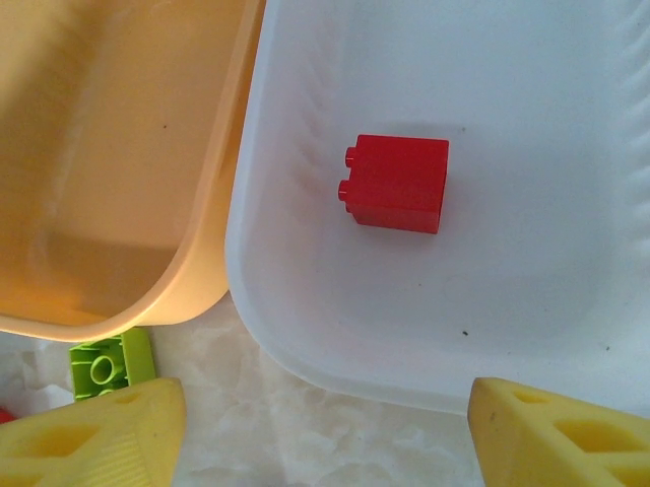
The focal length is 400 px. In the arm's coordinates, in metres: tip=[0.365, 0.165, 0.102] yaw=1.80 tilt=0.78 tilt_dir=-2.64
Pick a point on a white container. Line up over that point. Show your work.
White container: at (526, 291)
Spot straight below the gripper: (350, 392)
Gap right in the image ~ 0.065 m
Gap up in the image ~ 0.038 m
Image right, in the arm's axes = (cos(yaw), sin(yaw)) = (cos(1.80), sin(1.80)) = (-0.227, 0.974)
Image up, in the arm's axes = (-sin(yaw), cos(yaw)) = (-0.974, -0.227)
Move = gap right * image right + gap up * image up = 0.065 * (-0.227, 0.974) + 0.038 * (-0.974, -0.227) = (-0.052, 0.055) m
New position = tip + move = (0.365, 0.165) + (-0.052, 0.055) = (0.313, 0.220) m
Length of the move = sqrt((-0.052)**2 + 0.055**2) = 0.076 m
Lined up before moving (within 0.02 m)? 0.076 >= 0.02, so no
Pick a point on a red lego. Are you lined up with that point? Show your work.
Red lego: at (393, 190)
Spot straight below the gripper: (350, 392)
Gap right in the image ~ 0.014 m
Gap up in the image ~ 0.077 m
Image right, in the arm's axes = (cos(yaw), sin(yaw)) = (cos(1.80), sin(1.80)) = (-0.227, 0.974)
Image up, in the arm's axes = (-sin(yaw), cos(yaw)) = (-0.974, -0.227)
Move = gap right * image right + gap up * image up = 0.014 * (-0.227, 0.974) + 0.077 * (-0.974, -0.227) = (-0.078, -0.004) m
New position = tip + move = (0.365, 0.165) + (-0.078, -0.004) = (0.287, 0.161) m
Length of the move = sqrt((-0.078)**2 + (-0.004)**2) = 0.078 m
Lined up (within 0.02 m)? 0.078 >= 0.02, so no
